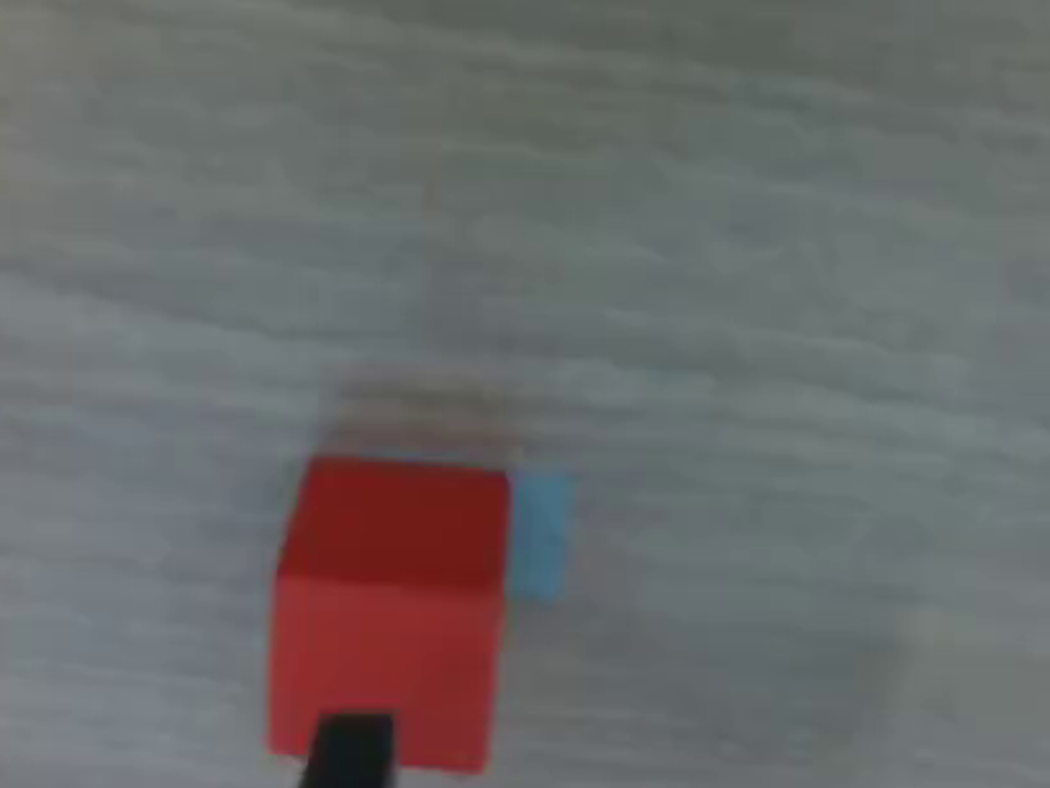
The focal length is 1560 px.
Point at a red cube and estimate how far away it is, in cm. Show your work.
Pixel: (388, 591)
Endpoints: (276, 602), (501, 623)
Apparent size = sqrt((501 - 276)^2 + (623 - 602)^2) = 226 px
Real size: about 2.5 cm
Distance from the camera = focal length * real size / apparent size = 1560 * 2.5 / 226 = 17.3 cm
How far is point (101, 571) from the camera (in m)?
0.204
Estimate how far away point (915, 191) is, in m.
0.178
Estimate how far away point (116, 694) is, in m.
0.211
